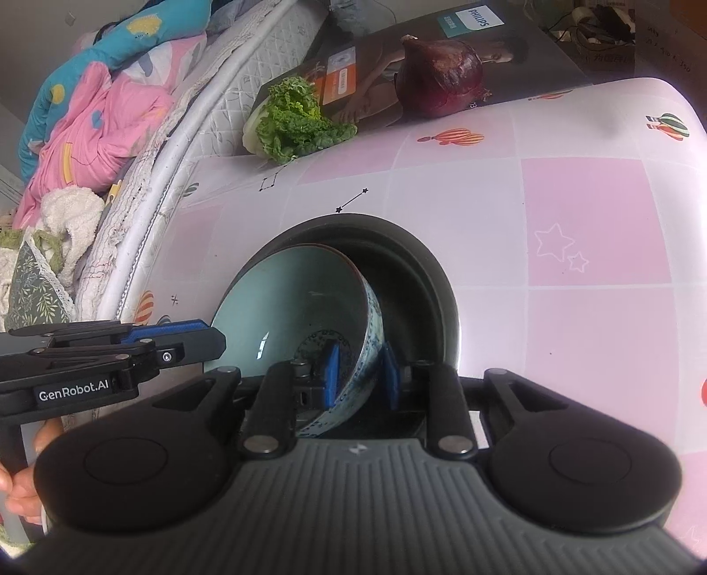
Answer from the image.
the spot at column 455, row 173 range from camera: 24 cm
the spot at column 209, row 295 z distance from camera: 31 cm
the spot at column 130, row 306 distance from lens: 47 cm
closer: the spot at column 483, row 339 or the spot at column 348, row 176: the spot at column 483, row 339
